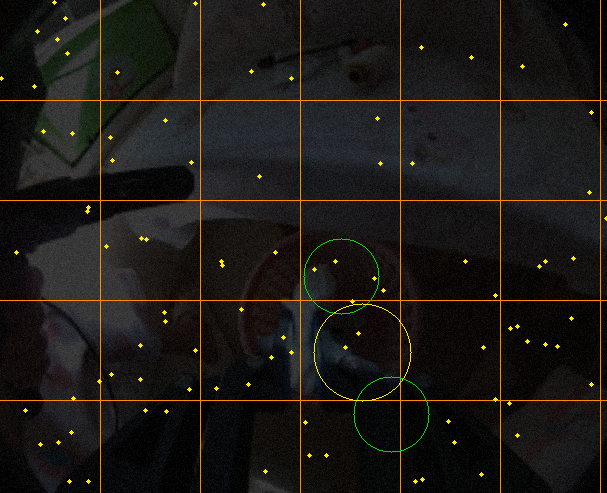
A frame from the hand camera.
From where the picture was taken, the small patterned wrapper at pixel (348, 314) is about 45.9 cm away.
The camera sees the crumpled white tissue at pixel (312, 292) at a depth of 15.1 cm.
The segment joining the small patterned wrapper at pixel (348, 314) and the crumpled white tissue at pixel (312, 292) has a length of 33.4 cm.
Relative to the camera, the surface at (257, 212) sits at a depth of 15.1 cm.
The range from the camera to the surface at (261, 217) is 16.5 cm.
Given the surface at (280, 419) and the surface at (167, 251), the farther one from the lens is the surface at (167, 251).
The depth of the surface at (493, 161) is 8.1 cm.
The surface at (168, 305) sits 56.7 cm from the camera.
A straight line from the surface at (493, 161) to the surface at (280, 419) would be 56.5 cm long.
